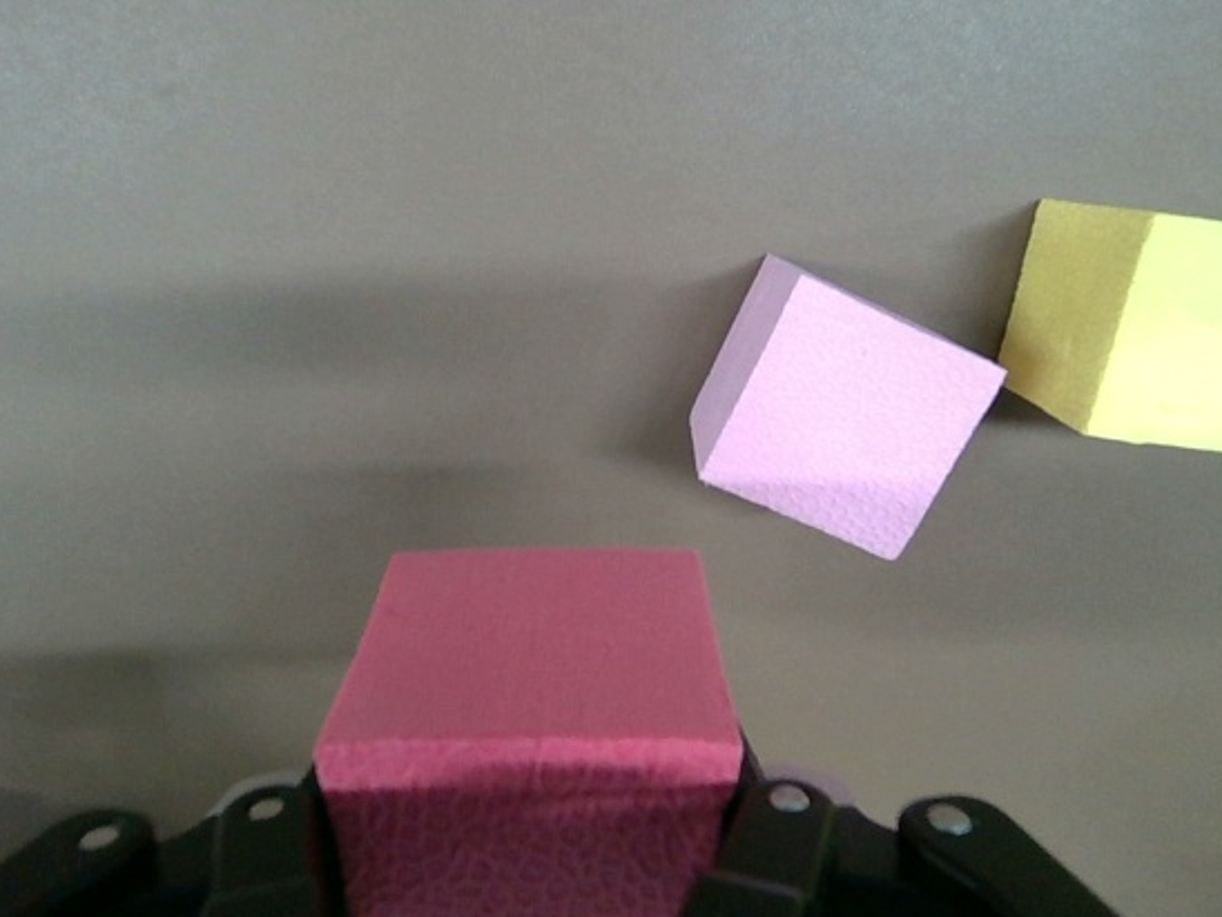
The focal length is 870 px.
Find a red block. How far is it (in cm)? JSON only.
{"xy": [531, 663], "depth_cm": 13.2}
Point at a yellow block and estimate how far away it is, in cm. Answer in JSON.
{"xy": [1169, 329], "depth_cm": 21.7}
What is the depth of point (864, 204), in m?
0.270
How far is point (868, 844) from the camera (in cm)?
11.0
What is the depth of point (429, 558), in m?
0.169
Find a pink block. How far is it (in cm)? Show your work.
Position in the image: (846, 404)
Endpoints: (788, 516), (886, 313)
Span in pixels = sqrt((886 - 788)^2 + (516 - 313)^2) = 225 px
Physical span: about 5.9 cm
Depth = focal length * physical span / span in pixels = 870 * 5.9 / 225 = 22.8 cm
